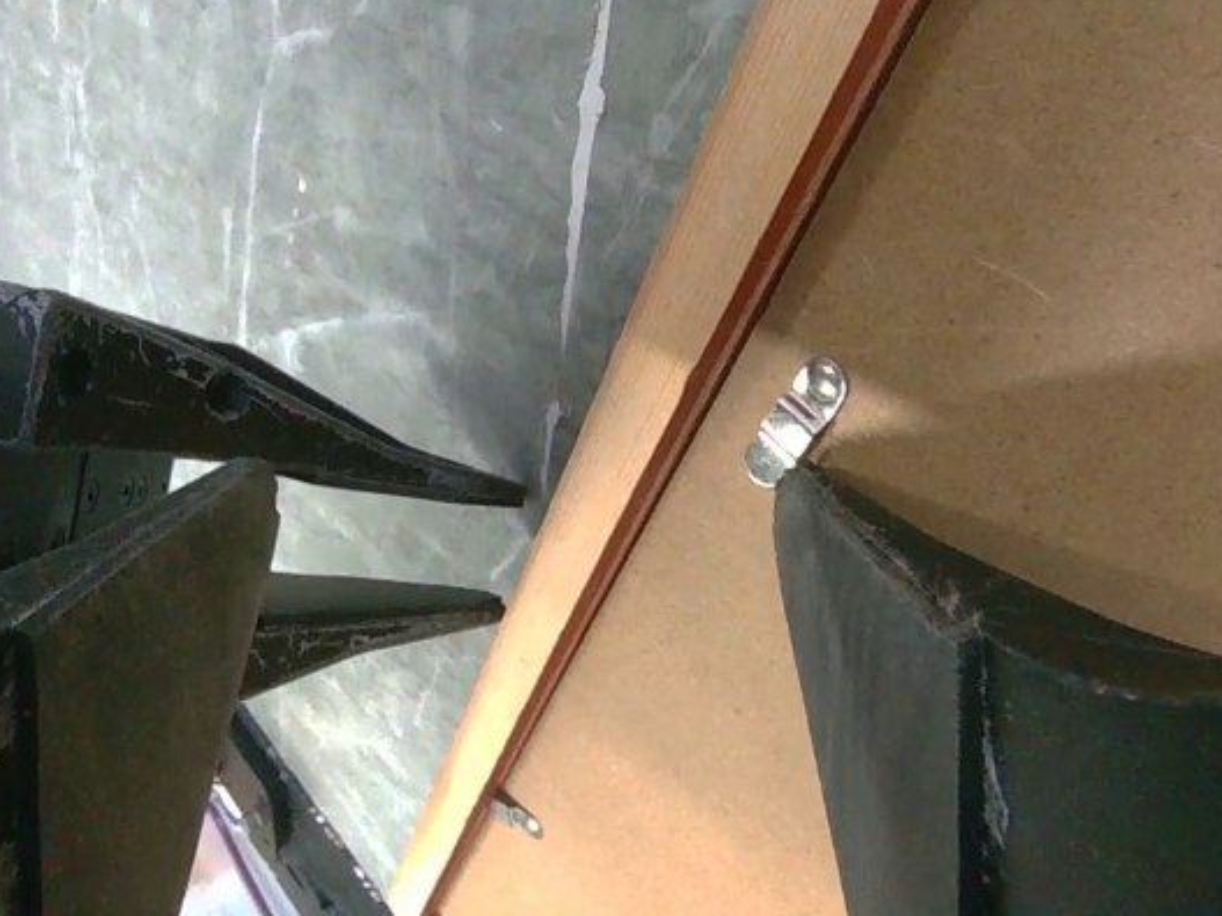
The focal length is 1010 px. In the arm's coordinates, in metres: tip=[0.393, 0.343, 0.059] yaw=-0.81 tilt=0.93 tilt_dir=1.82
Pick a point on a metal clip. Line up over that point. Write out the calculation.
Metal clip: at (808, 406)
Going straight down, the gripper lands at: (648, 423)
Gap right in the picture ≈ 0.025 m
Gap up in the picture ≈ 0.011 m
Picture right, in the arm's axes = (cos(yaw), sin(yaw)) = (cos(-0.81), sin(-0.81)) = (0.689, -0.724)
Picture up, in the arm's axes = (-sin(yaw), cos(yaw)) = (0.724, 0.689)
Move = gap right × picture right + gap up × picture up = 0.025 × (0.689, -0.724) + 0.011 × (0.724, 0.689) = (0.025, -0.011) m
New position = tip + move = (0.393, 0.343) + (0.025, -0.011) = (0.418, 0.332) m
Distance to move = √(0.025² + (-0.011)²) = 0.027 m
Already lined up (within 0.02 m)? 0.027 ≥ 0.02, so no
